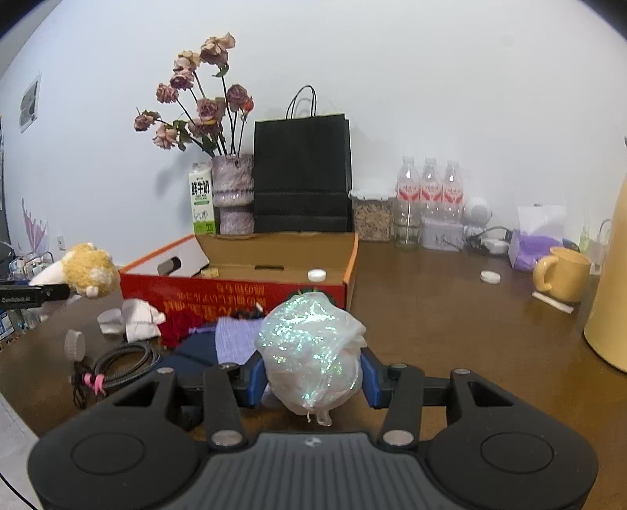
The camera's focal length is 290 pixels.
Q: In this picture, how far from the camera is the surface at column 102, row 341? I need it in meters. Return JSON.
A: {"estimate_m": 0.321}
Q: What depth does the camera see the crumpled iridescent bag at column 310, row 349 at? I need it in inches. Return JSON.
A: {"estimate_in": 4.7}
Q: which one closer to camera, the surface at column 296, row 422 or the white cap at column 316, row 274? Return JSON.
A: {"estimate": "surface at column 296, row 422"}
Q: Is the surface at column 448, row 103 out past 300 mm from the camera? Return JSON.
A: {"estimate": true}
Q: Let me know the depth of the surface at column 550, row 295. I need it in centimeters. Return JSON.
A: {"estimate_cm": 40.2}
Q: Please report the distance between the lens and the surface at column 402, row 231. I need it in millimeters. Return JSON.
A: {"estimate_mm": 682}
